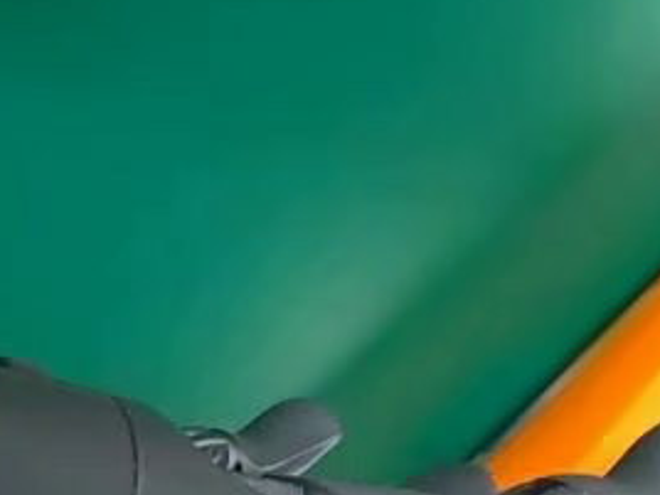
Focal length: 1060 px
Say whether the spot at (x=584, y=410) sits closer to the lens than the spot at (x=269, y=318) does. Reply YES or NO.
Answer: NO
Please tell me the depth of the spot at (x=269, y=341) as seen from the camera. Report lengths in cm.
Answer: The spot at (x=269, y=341) sits about 35.1 cm away.
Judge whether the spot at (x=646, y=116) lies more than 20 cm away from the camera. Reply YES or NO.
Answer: YES
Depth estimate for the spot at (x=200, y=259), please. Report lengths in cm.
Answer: It's about 31.6 cm away.
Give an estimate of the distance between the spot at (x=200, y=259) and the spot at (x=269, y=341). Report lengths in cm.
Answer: My estimate is 4.8 cm.
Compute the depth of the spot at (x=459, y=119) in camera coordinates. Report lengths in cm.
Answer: 32.8 cm, roughly.
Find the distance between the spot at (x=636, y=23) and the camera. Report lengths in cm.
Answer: Depth: 33.7 cm.
